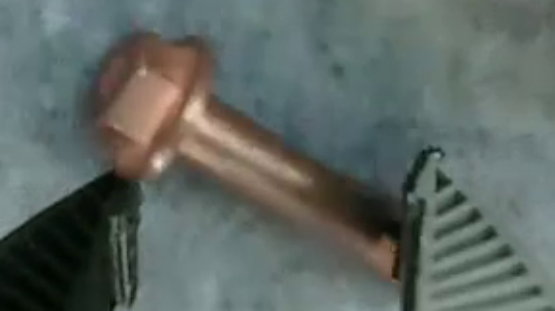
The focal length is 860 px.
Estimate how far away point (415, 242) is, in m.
0.112
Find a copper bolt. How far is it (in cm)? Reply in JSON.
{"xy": [154, 110], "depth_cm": 12.6}
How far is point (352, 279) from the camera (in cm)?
14.3
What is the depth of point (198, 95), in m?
0.128
